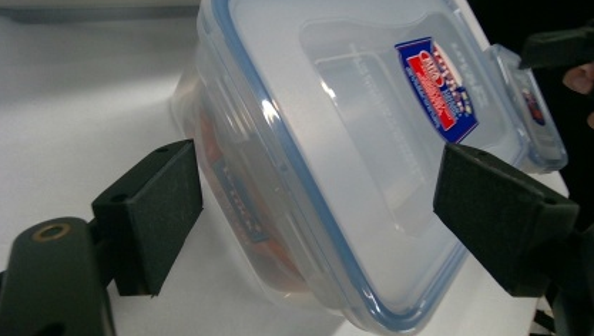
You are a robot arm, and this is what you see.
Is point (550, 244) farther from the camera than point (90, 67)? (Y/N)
N
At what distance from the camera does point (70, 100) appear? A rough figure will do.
about 118 millimetres
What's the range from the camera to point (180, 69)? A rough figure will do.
about 149 millimetres
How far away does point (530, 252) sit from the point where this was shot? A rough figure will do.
about 71 millimetres
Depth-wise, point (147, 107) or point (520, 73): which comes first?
point (147, 107)
